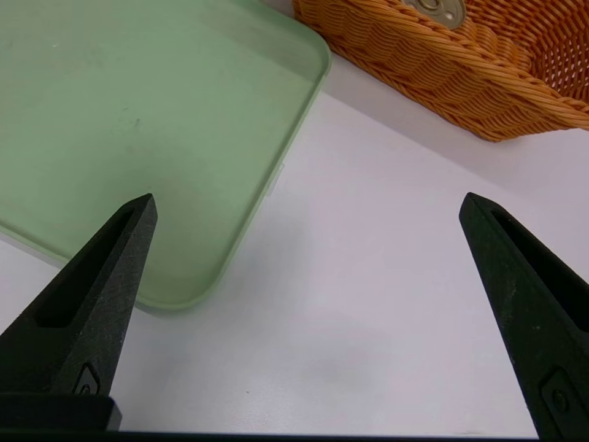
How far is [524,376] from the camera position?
0.09 meters

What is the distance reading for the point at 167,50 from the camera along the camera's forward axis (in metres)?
0.32

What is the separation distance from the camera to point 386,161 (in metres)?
0.33

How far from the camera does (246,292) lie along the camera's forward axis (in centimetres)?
26.5

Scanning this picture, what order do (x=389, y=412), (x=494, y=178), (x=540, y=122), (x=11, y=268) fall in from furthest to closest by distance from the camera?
(x=494, y=178)
(x=540, y=122)
(x=389, y=412)
(x=11, y=268)

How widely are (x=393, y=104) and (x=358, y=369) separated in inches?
8.94

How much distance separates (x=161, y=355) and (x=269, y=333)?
69 millimetres

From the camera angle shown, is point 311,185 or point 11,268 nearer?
point 11,268

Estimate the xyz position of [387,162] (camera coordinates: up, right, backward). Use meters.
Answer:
(0.048, 0.076, -0.334)

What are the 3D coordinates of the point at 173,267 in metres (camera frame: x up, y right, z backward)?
(-0.031, -0.080, -0.257)

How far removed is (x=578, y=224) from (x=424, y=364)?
0.20 meters

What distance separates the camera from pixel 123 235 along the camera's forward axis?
9.6cm

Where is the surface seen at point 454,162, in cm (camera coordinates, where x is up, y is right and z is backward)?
(5.0, 13.8, -35.2)

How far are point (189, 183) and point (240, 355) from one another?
123 mm

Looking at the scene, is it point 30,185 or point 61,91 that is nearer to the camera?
point 30,185

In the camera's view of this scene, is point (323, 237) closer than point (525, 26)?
Yes

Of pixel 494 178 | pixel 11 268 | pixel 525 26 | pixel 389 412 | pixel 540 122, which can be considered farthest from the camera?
pixel 525 26

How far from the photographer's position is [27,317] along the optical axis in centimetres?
7.1

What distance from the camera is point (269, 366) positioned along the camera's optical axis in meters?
0.25

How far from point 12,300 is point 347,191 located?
9.35 inches

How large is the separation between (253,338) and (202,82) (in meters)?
0.20

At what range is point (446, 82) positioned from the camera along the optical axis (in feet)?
1.06

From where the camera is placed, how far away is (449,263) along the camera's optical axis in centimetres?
31.4
